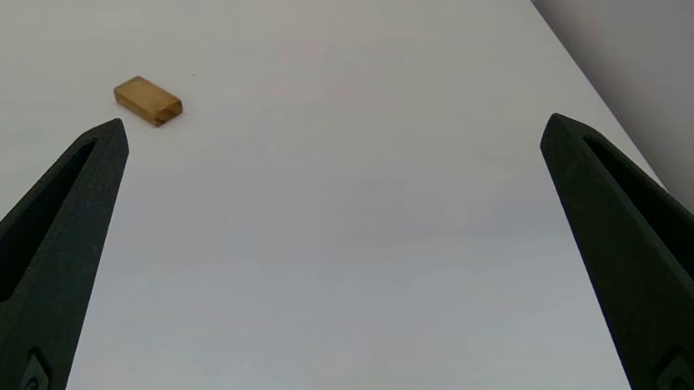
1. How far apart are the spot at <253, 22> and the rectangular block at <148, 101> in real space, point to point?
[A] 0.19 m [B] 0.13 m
A
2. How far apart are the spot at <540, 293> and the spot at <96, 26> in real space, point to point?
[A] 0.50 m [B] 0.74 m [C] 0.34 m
A
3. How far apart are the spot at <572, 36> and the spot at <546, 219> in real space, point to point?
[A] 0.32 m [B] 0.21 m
A
